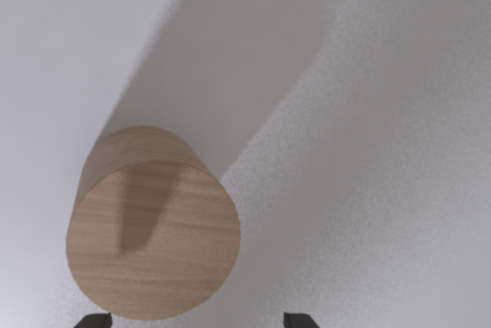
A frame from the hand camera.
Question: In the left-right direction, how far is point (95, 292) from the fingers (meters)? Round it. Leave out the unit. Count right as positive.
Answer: -0.04

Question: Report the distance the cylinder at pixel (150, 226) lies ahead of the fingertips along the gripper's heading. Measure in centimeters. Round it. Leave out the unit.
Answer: 2

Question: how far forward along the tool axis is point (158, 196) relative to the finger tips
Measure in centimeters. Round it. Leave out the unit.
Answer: 2

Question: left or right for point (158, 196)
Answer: left

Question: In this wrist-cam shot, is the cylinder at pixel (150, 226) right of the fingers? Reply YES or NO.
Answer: NO

